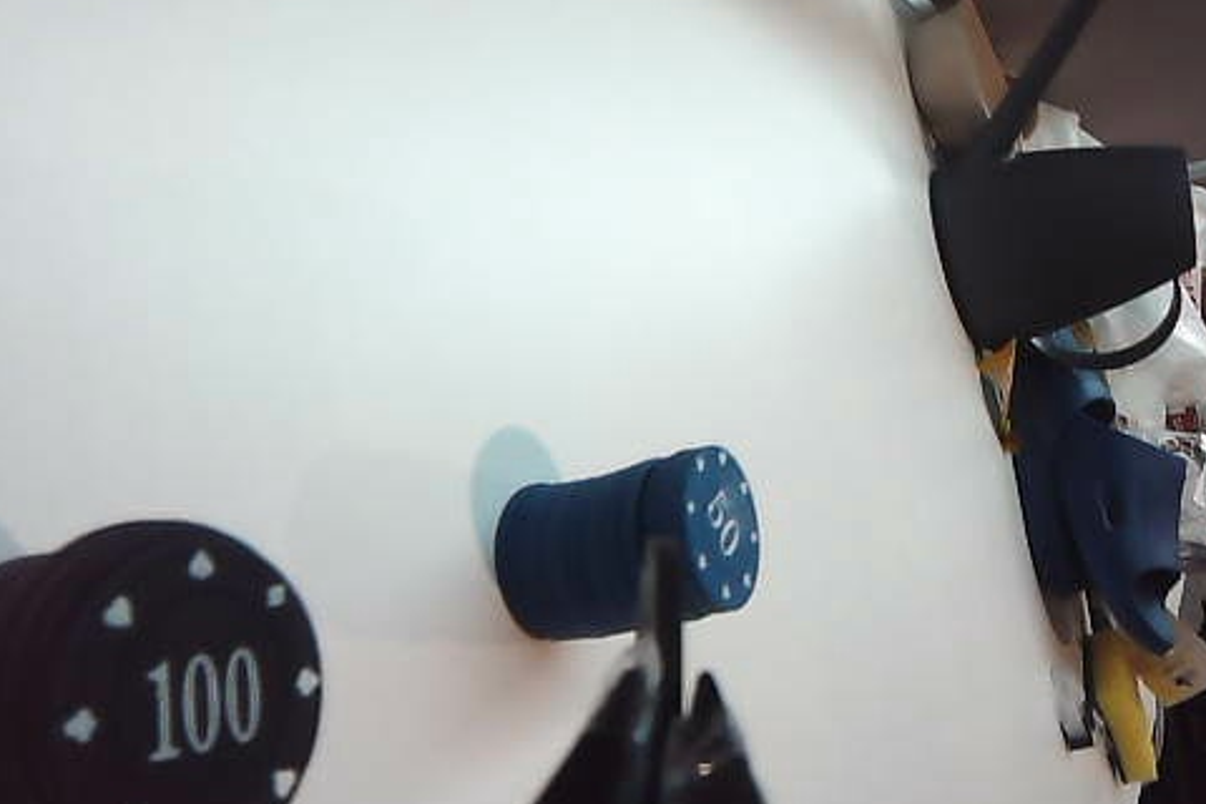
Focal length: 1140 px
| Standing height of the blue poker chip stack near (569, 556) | 0.055 meters. |
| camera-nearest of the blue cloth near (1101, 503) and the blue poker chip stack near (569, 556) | The blue poker chip stack. |
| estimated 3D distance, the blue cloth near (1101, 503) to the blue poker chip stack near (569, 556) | 0.658 meters. |
